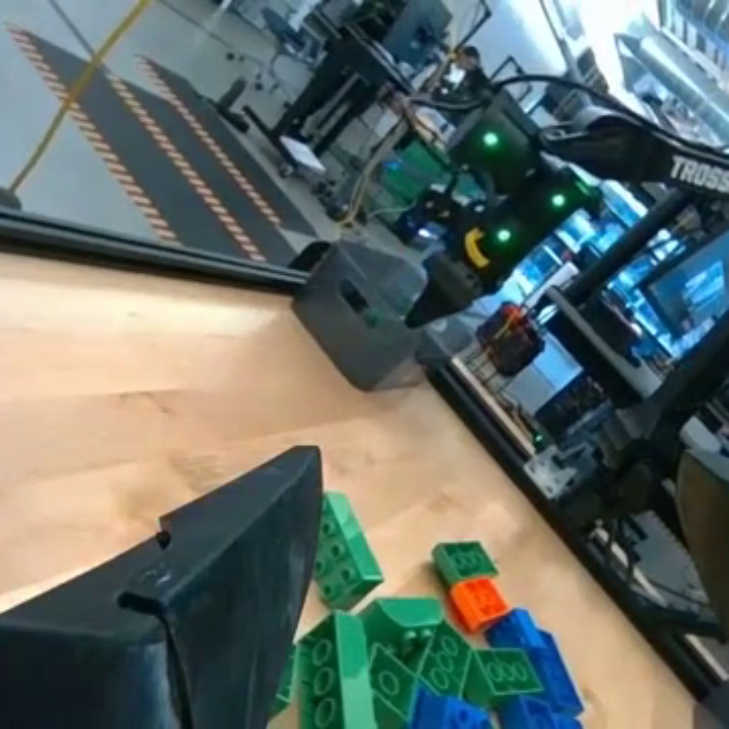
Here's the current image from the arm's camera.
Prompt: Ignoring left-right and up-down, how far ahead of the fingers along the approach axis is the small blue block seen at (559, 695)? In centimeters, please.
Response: 26.3

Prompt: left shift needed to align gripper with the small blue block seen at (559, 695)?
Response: no

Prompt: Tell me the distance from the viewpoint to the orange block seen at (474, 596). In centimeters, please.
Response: 48.1

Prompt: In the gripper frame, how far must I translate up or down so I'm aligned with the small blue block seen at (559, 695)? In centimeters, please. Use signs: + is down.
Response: 32.1

